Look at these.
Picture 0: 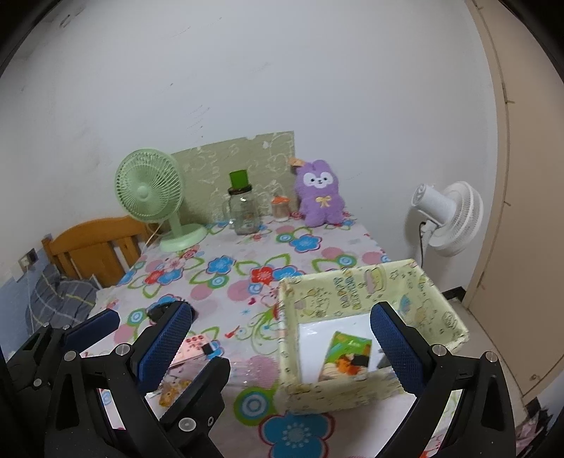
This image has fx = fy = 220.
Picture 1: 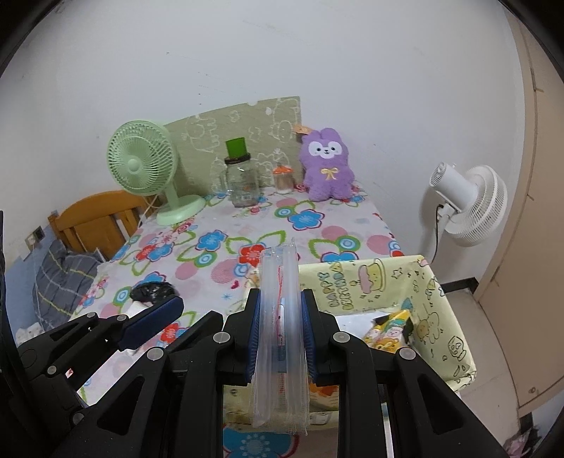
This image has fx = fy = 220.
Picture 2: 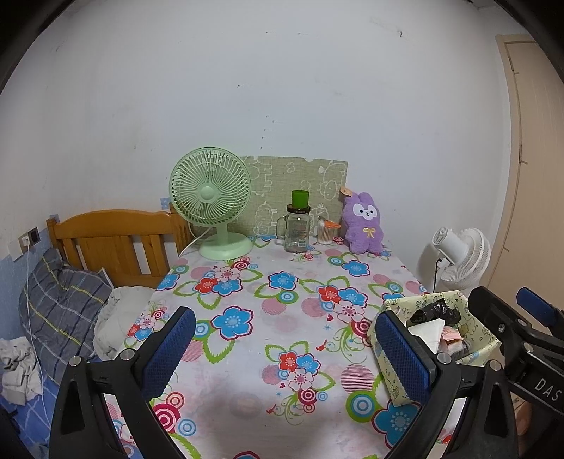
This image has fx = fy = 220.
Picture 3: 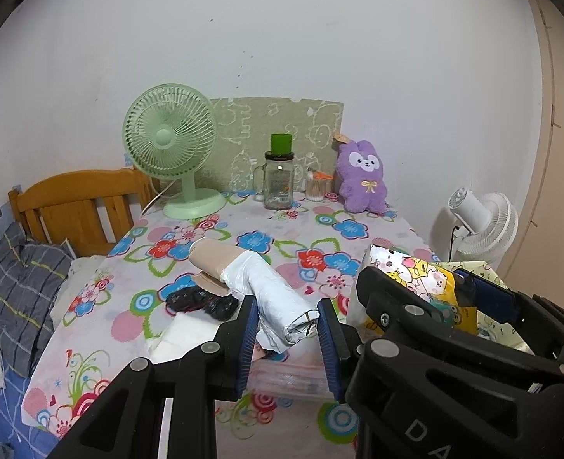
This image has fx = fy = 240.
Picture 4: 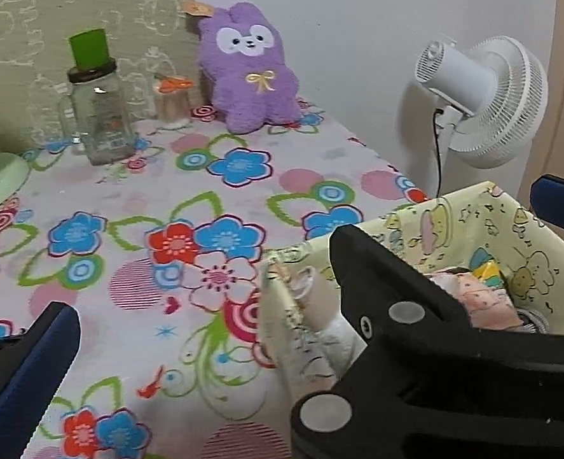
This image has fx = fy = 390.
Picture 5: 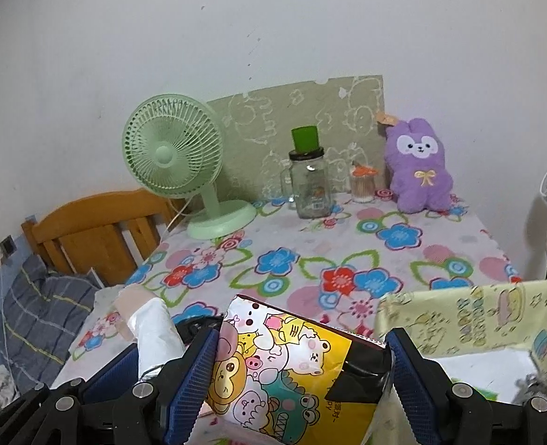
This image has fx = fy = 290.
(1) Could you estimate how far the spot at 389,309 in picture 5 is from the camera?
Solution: 0.207 m.
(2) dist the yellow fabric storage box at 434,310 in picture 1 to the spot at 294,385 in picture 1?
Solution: approx 0.163 m
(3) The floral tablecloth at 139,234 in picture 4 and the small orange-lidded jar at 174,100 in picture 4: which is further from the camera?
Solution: the small orange-lidded jar
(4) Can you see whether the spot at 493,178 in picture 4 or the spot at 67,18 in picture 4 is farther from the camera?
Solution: Probably the spot at 493,178 in picture 4.
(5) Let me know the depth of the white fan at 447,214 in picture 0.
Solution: It's 0.572 m away.
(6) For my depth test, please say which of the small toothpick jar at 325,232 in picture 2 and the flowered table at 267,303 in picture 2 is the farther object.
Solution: Probably the small toothpick jar.
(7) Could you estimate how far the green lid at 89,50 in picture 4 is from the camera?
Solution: I'd say 0.420 m.
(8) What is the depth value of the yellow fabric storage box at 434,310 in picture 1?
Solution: About 0.163 m.
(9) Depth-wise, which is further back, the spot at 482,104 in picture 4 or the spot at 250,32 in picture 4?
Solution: The spot at 482,104 in picture 4.
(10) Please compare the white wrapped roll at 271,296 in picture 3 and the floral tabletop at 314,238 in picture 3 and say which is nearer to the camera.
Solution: The nearer one is the white wrapped roll.
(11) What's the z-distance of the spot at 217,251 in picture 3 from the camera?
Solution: The camera is 0.133 m from the spot at 217,251 in picture 3.
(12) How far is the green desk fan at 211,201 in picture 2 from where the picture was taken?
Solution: The green desk fan at 211,201 in picture 2 sits about 0.501 m away.
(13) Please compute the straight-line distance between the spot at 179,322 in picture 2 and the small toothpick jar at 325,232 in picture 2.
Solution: roughly 0.656 m
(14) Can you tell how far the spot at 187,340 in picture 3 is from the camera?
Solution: Maybe 0.239 m.
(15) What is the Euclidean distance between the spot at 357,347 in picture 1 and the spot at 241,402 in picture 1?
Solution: Close to 0.107 m.
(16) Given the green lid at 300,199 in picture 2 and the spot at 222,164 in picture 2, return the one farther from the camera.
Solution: The green lid at 300,199 in picture 2, it's more distant.
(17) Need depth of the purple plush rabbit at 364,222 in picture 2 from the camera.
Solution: I'd estimate 0.668 m.
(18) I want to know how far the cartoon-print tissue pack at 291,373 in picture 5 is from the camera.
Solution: It's roughly 0.092 m from the lens.
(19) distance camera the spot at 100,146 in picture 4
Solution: It's roughly 0.487 m from the lens.
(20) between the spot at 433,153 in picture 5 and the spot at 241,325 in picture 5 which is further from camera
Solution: The spot at 433,153 in picture 5 is more distant.
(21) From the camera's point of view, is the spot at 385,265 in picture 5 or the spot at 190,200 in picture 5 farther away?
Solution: It's the spot at 190,200 in picture 5.
